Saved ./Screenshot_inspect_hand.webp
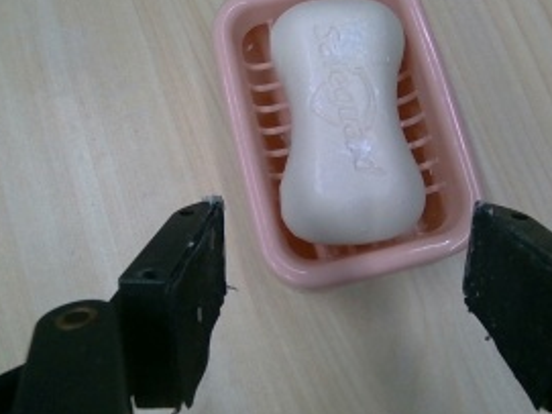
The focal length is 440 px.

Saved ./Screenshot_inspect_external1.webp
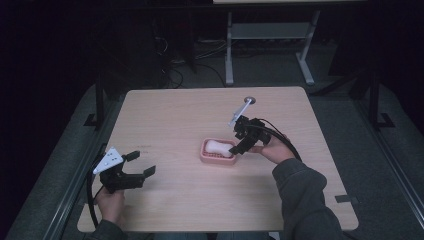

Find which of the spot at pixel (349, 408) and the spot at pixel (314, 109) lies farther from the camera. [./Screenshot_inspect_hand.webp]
the spot at pixel (349, 408)
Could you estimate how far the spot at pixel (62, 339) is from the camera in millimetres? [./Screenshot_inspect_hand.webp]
approx. 66 millimetres
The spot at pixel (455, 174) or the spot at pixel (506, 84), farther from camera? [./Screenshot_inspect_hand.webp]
the spot at pixel (506, 84)
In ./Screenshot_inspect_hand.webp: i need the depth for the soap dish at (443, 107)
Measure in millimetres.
approx. 162 millimetres
